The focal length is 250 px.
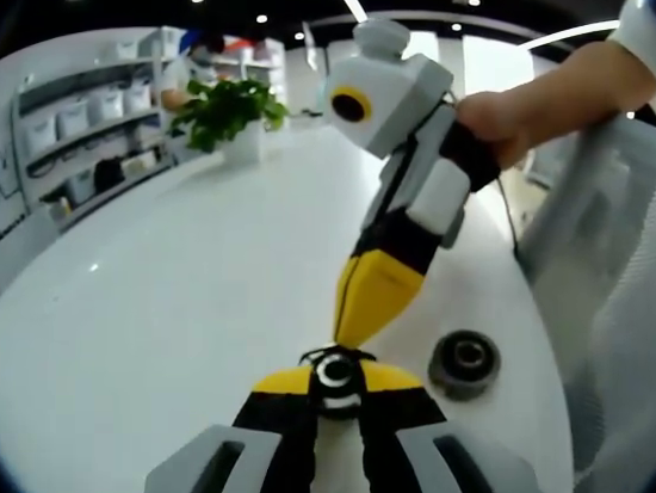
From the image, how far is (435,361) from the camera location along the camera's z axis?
0.394ft

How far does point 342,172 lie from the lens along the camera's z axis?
0.501 meters

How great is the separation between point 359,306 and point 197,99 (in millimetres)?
797

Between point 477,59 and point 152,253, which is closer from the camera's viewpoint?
point 152,253

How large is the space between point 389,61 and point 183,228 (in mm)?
367

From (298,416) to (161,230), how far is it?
1.359ft

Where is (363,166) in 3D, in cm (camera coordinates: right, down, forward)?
(7.7, -17.5, 53.2)

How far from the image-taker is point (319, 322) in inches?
6.89

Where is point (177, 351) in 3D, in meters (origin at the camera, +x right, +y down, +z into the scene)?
(-0.115, 0.080, 0.156)

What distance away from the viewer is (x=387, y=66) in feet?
0.360

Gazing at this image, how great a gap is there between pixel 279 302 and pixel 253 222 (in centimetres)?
17.1

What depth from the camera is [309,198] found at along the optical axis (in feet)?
1.276

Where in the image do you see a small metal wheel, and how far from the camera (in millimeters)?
[335,373], 119 millimeters

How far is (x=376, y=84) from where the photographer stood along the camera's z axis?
0.118m

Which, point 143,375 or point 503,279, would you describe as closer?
point 143,375

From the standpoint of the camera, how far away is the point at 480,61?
128.22 inches

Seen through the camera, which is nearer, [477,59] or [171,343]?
[171,343]

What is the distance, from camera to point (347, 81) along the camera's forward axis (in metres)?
0.126
